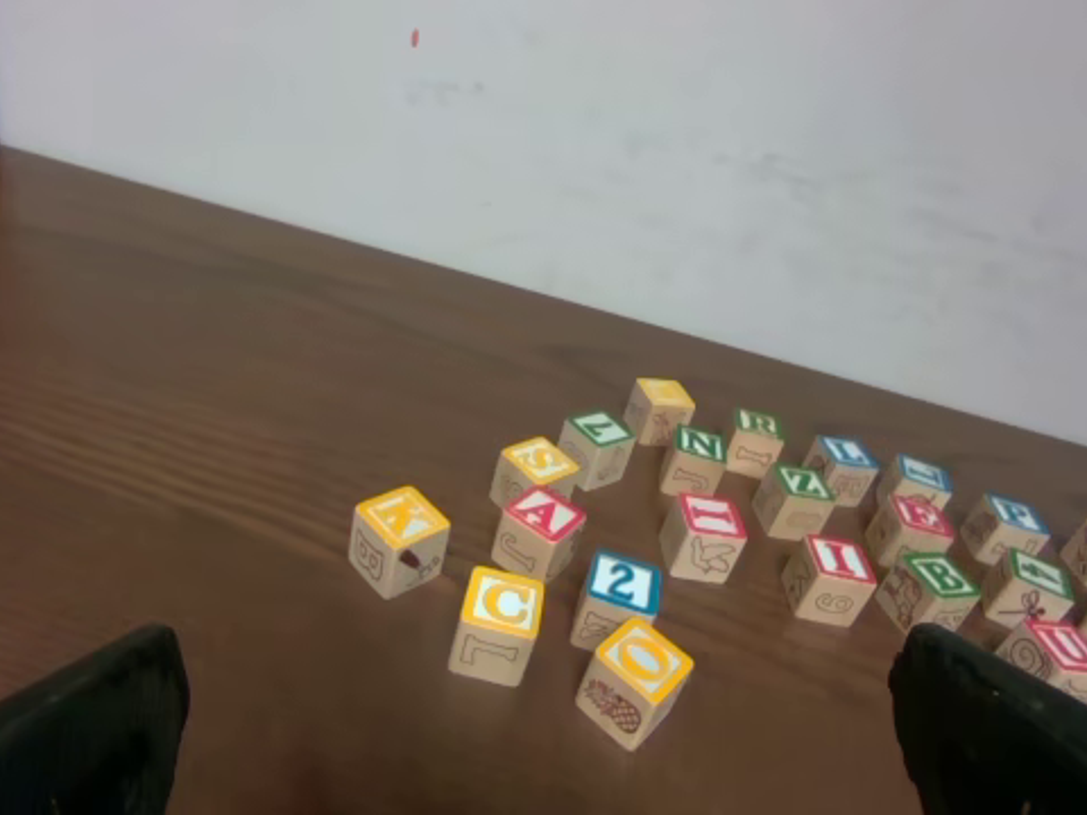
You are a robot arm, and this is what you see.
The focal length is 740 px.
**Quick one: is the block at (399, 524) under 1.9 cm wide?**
No

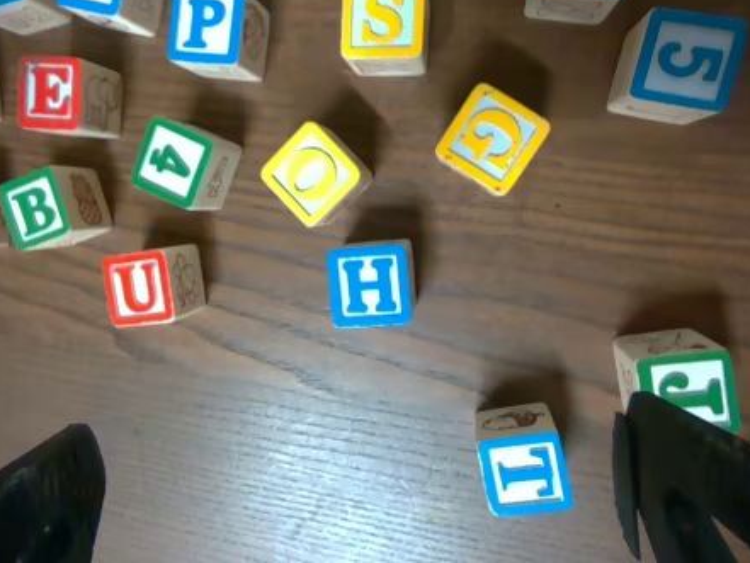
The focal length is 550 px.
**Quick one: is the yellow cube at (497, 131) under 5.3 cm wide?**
Yes

